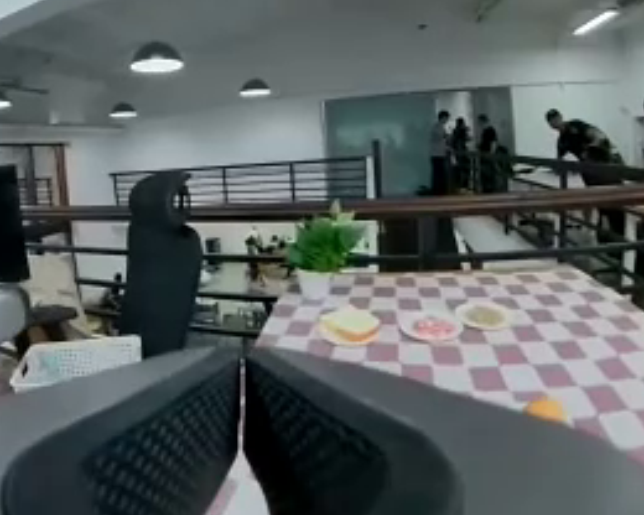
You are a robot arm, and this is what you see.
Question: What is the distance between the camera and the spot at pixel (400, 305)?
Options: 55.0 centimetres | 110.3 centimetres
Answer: 110.3 centimetres

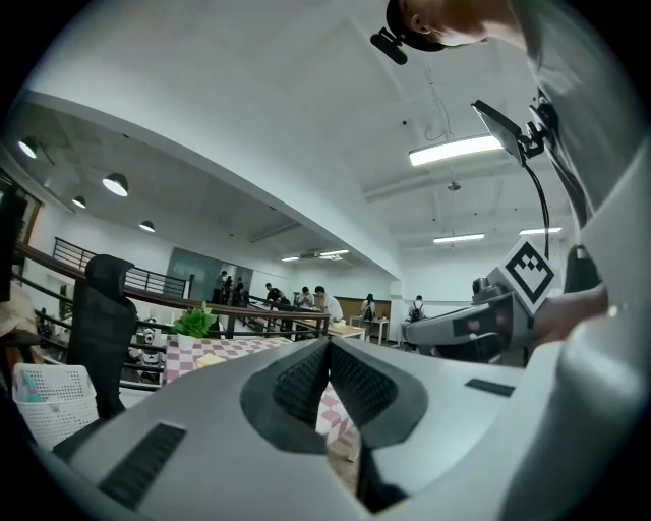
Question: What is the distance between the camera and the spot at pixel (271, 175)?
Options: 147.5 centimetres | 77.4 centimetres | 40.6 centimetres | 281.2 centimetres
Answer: 147.5 centimetres

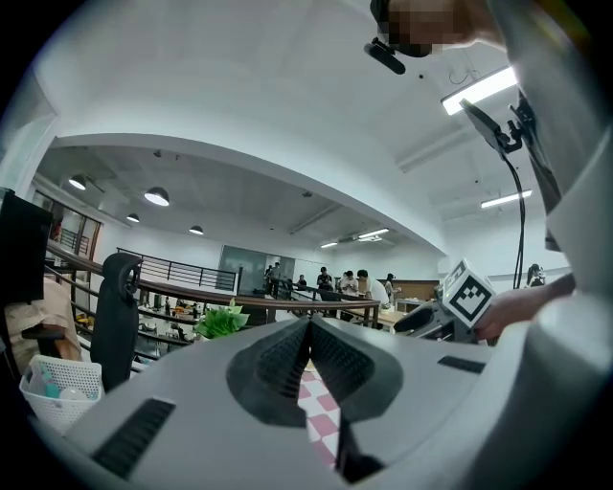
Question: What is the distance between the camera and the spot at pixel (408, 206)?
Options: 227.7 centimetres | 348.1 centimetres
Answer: 227.7 centimetres

